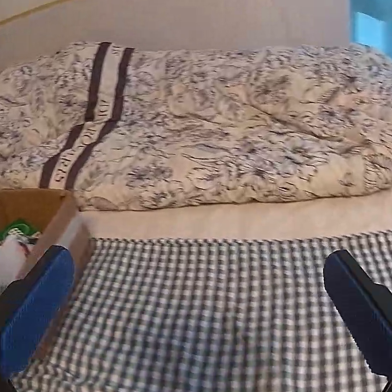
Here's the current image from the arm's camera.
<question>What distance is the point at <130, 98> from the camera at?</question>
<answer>975 mm</answer>
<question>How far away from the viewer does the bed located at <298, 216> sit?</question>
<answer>599 mm</answer>
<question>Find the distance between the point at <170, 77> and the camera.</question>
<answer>990 mm</answer>
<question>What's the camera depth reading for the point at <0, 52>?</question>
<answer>1333 mm</answer>
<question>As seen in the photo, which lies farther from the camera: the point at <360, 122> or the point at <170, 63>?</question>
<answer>The point at <170, 63></answer>
